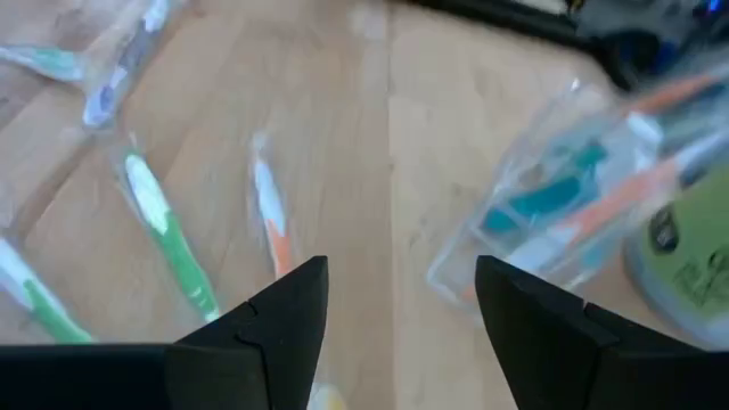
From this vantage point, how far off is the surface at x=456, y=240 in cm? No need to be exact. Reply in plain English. 24 cm from the camera.
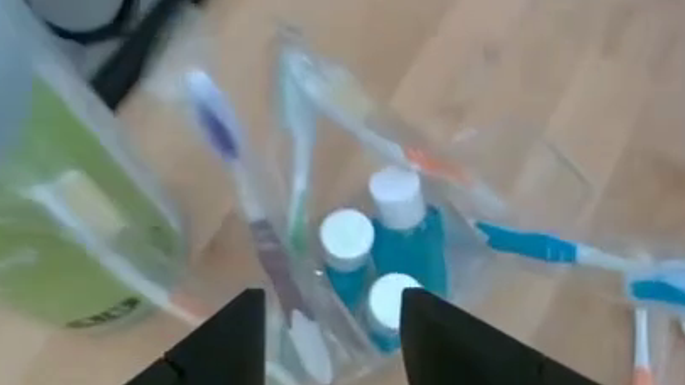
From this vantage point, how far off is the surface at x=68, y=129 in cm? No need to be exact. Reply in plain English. 17 cm from the camera.
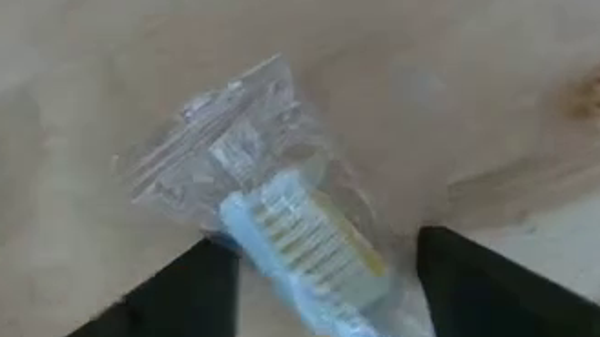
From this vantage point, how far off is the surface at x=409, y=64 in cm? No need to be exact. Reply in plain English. 9 cm from the camera.
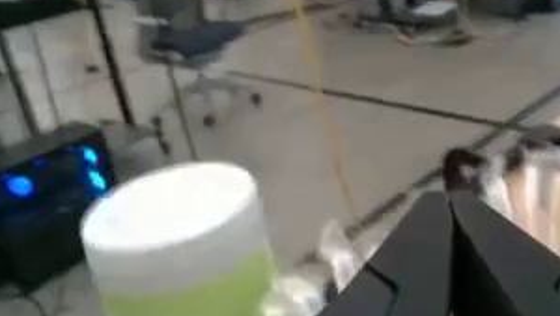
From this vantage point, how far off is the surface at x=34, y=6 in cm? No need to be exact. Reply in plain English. 296 cm from the camera.
